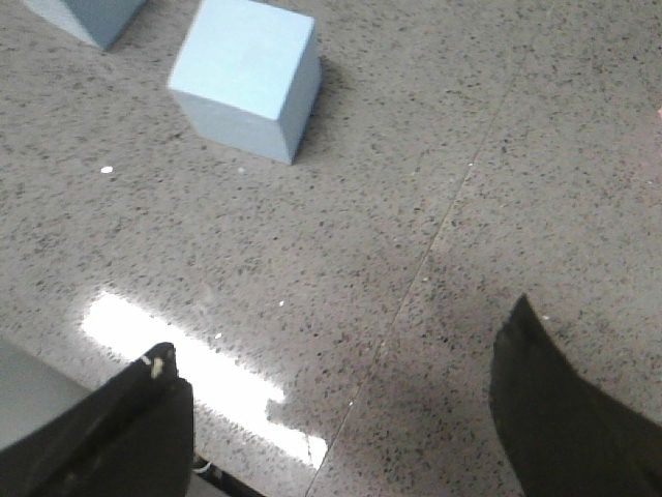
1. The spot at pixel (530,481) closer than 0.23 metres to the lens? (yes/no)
Yes
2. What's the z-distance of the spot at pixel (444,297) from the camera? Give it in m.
Depth: 0.285 metres.
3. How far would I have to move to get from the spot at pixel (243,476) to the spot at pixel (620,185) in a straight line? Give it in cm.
Around 26.4 centimetres.
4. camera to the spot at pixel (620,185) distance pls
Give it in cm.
Somewhere near 29.7 centimetres.
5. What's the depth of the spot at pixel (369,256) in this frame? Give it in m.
It's roughly 0.292 metres from the lens.
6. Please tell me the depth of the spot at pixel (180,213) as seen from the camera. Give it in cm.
The camera is 30.0 centimetres from the spot at pixel (180,213).
